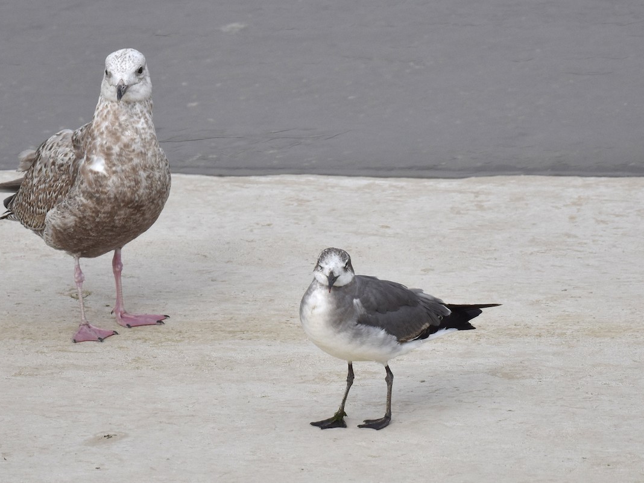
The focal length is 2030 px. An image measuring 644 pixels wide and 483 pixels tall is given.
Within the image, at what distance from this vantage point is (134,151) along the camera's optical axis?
1328 centimetres

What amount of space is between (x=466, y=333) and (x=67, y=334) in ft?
9.00

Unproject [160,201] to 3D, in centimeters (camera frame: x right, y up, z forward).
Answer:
(-109, 27, 1370)

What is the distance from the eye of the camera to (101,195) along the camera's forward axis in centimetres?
1318

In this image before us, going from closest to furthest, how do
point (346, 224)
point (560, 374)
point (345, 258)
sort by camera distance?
point (345, 258) → point (560, 374) → point (346, 224)

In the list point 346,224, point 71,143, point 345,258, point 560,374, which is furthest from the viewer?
point 346,224

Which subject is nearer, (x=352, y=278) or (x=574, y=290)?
(x=352, y=278)

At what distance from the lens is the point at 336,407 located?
10.9 m

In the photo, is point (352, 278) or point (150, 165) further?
point (150, 165)

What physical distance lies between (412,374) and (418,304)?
139 centimetres

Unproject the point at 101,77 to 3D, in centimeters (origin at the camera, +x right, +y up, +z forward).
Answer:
(-291, 217, 2682)

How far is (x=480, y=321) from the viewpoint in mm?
14049

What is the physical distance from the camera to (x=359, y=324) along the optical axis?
32.3ft

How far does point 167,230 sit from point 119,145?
16.4 ft

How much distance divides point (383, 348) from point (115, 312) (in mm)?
4841

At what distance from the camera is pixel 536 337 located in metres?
13.1

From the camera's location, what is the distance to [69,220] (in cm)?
1344

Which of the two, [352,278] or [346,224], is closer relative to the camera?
[352,278]

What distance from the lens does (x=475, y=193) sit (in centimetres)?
1972

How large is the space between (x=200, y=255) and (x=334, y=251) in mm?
7491

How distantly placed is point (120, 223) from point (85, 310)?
6.15ft

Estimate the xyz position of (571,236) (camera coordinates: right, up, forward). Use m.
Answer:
(2.14, 0.05, 17.43)

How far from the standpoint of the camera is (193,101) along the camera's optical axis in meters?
25.9
